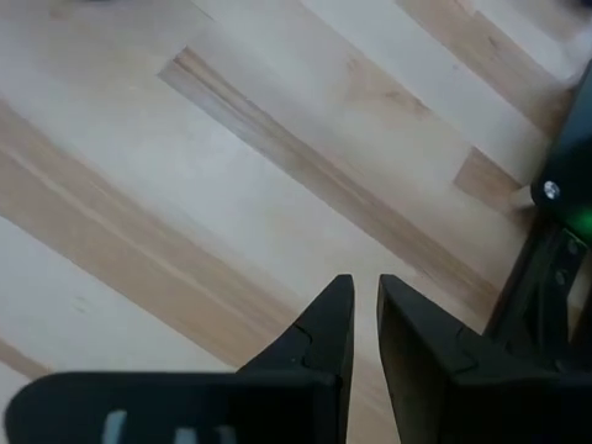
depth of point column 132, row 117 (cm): 19.1
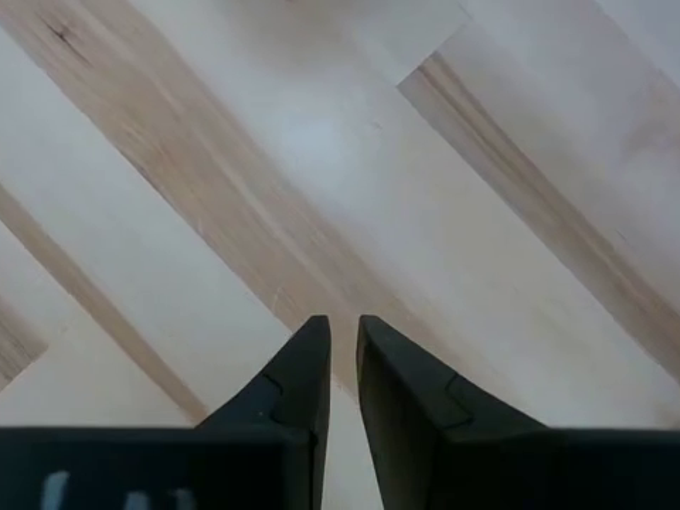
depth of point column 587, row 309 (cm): 17.7
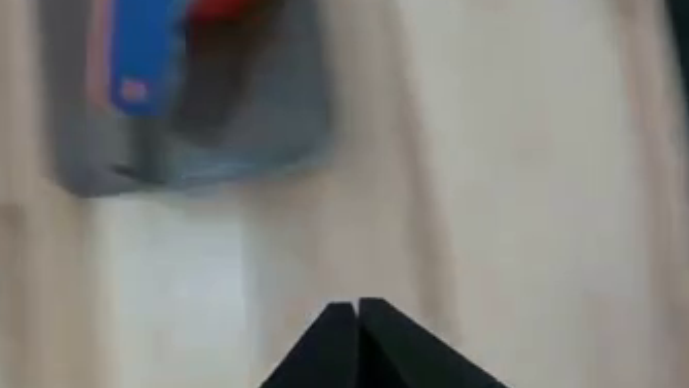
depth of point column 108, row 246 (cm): 37.6
